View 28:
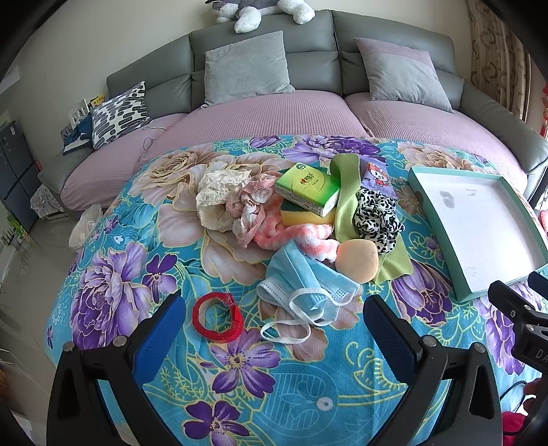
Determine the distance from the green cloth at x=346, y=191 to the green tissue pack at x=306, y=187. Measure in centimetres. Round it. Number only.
4

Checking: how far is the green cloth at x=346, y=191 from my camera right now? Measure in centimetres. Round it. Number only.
21

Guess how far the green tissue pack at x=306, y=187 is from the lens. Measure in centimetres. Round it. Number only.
21

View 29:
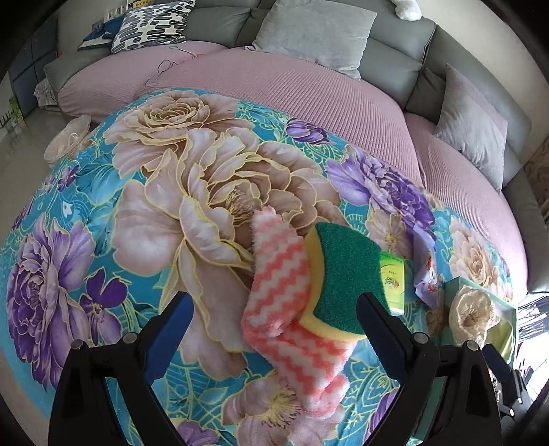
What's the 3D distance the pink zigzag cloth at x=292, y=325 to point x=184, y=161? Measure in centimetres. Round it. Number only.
21

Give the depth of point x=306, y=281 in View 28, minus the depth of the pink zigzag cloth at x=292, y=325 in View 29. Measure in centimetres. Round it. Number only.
3

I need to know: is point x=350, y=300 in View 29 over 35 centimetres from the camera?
no

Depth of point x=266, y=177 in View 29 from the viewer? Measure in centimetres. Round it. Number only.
24

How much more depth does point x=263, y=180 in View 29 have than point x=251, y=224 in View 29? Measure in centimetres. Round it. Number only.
4

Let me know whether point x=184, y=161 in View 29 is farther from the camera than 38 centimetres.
no

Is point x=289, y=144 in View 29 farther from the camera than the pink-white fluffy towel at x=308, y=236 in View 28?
yes

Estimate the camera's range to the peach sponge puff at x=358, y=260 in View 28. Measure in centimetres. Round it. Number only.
21

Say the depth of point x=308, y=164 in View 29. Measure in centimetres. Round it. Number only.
27

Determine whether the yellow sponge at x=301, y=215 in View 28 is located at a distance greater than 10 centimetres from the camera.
yes

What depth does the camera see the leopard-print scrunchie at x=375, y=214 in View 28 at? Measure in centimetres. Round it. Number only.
23

